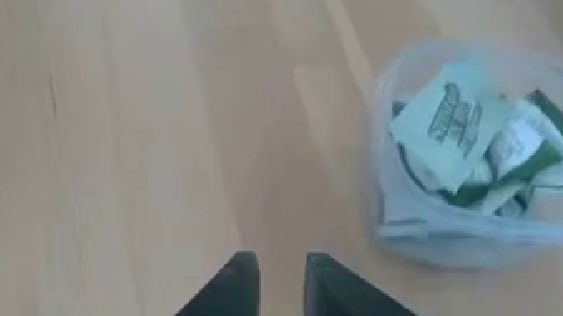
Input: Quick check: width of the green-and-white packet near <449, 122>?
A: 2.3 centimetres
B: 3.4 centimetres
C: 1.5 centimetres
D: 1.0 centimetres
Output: B
